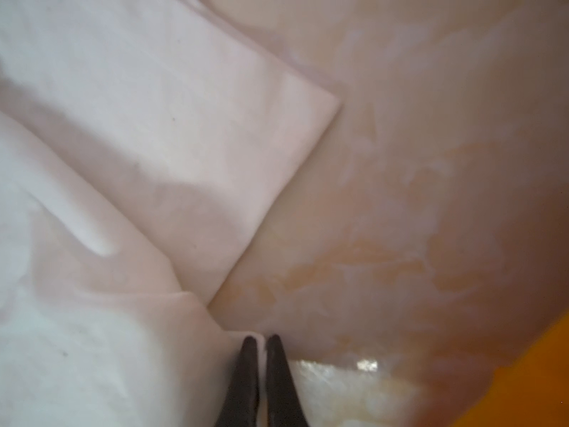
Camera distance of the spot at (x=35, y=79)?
3.4 inches
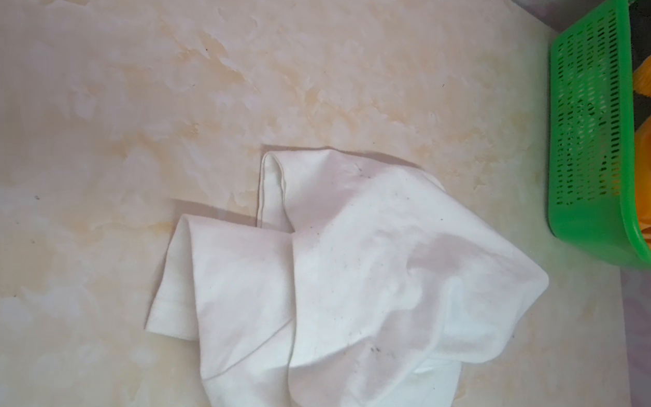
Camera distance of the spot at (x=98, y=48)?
8.9 inches
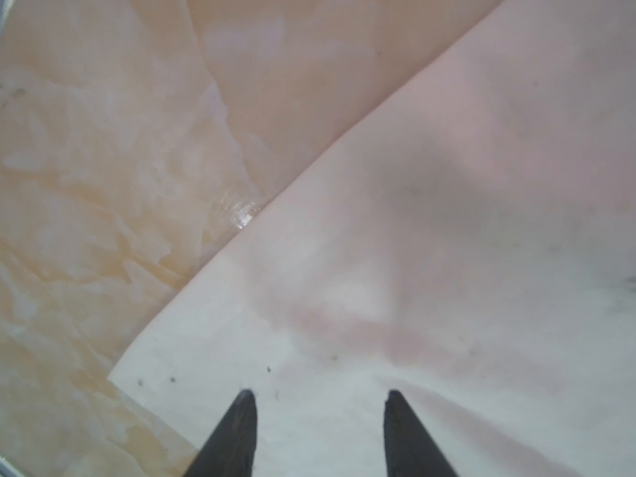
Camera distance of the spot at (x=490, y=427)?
4.7 inches
